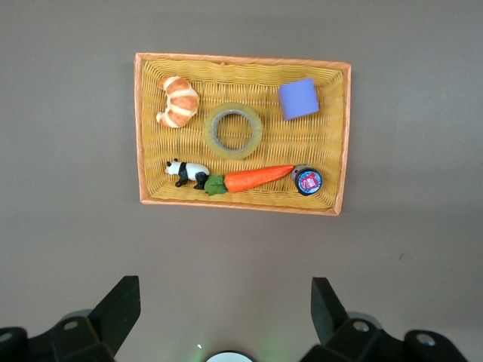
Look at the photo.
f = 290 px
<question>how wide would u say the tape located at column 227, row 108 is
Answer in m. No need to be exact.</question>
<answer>0.11 meters</answer>
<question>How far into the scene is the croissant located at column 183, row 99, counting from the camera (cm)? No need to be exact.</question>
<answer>56 centimeters</answer>
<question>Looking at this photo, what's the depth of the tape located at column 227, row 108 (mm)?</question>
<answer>562 millimeters</answer>
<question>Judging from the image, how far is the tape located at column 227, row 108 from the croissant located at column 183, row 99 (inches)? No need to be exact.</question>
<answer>3 inches</answer>
